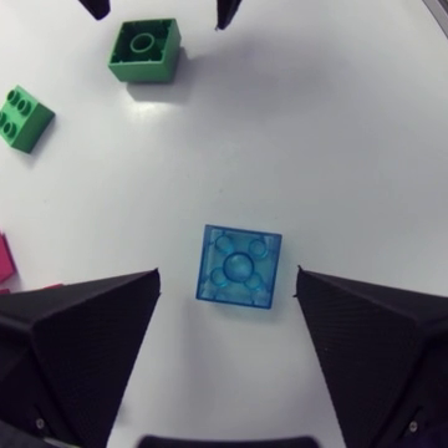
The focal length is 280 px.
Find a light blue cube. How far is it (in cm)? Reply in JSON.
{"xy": [240, 255], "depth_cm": 11.4}
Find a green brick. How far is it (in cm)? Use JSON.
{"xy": [21, 120], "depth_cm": 12.9}
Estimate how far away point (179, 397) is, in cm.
12.9
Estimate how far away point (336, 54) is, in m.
0.144
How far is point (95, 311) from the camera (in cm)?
6.1
